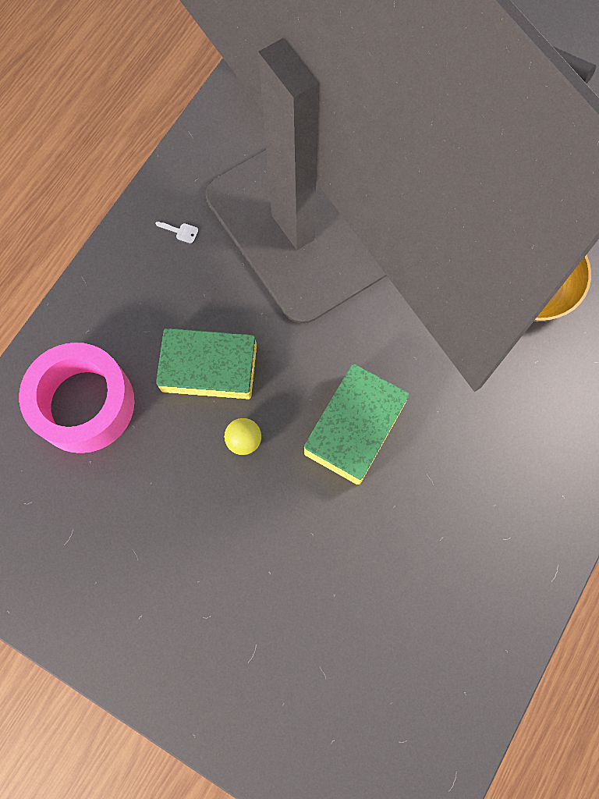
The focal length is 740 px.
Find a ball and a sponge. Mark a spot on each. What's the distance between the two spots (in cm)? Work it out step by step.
Ball: at (242, 436), depth: about 78.0 cm
Sponge: at (356, 424), depth: about 78.3 cm
Difference across the image: about 12.0 cm
Depth difference = 78.3 - 78.0 = 0.3 cm
Total distance = sqrt(difference across the image^2 + depth difference^2) = sqrt(12.0^2 + 0.3^2) = 12.0 cm
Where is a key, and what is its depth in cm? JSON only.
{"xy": [182, 232], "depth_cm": 88.7}
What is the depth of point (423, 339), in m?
0.850
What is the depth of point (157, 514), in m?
0.797
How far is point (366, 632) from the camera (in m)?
0.762
